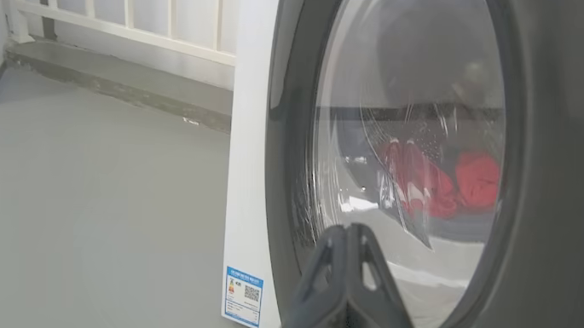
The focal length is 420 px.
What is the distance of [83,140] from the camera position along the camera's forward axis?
1.275m

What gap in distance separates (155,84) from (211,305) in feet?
2.777

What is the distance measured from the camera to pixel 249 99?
54.3 cm

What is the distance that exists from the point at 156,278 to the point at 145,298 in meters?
0.052

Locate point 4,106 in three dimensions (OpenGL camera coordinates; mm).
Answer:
(-917, 182, -1440)

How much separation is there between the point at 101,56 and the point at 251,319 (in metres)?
1.192

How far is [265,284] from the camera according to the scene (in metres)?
0.655

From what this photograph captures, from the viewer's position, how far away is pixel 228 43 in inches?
48.73

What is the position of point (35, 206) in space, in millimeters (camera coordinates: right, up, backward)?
(-557, -94, -974)

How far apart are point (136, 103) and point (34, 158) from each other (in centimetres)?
39.0

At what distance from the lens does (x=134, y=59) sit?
146.9cm

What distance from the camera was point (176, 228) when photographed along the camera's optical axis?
0.938m

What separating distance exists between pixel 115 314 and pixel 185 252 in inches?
7.11

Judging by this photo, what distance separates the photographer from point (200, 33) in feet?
4.163

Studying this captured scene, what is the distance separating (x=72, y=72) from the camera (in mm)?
1455

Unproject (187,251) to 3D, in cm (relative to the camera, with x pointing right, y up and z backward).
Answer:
(-21.0, -17.9, -87.4)

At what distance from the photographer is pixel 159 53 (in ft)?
4.666

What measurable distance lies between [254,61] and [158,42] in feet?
2.997
